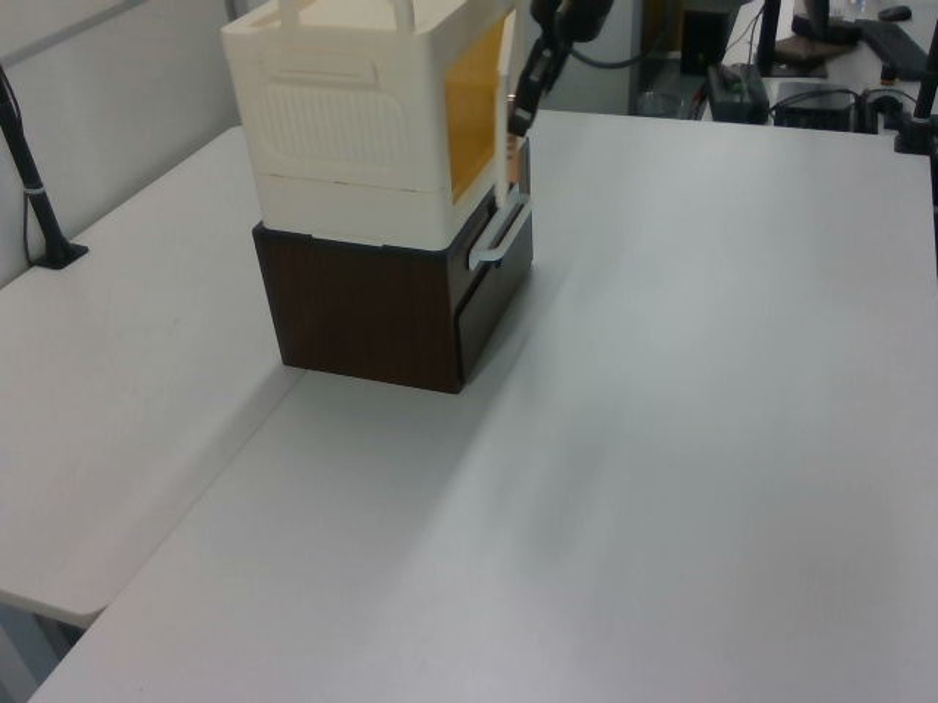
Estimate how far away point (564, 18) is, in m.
0.855
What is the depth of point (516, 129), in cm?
96.6
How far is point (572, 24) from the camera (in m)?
0.858
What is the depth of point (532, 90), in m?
0.897
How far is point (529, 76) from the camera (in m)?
0.876
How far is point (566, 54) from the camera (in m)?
0.901
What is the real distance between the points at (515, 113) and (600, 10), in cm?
14.3
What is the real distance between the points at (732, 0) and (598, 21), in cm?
15.8
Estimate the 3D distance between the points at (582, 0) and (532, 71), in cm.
7.9
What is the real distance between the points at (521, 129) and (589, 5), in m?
0.159
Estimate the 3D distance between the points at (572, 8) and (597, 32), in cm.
4.5
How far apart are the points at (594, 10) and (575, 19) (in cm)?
1.9
